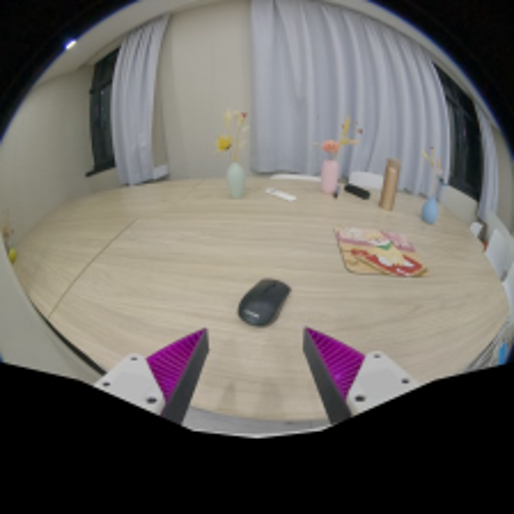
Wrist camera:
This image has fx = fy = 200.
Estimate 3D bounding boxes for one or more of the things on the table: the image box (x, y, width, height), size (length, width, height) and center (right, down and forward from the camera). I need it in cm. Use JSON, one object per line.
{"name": "black computer mouse", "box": [239, 280, 52, 46], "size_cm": [8.8, 5.3, 3.0], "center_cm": [1.3, 7.6, 31.7]}

